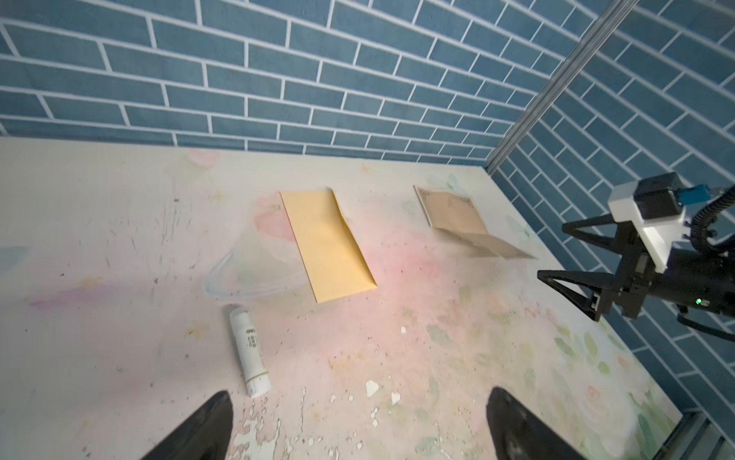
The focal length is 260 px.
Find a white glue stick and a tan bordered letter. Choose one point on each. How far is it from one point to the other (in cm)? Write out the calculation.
White glue stick: at (248, 350), depth ~ 30.0 cm
Tan bordered letter: at (458, 217), depth ~ 63.7 cm
Difference across the image ~ 41.9 cm
Depth difference = 63.7 - 30.0 = 33.7 cm
Total distance = sqrt(difference across the image**2 + depth difference**2) = sqrt(41.9**2 + 33.7**2) = 53.8 cm
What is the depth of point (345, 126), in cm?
58.9
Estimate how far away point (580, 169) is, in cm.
67.3
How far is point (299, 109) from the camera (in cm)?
52.4
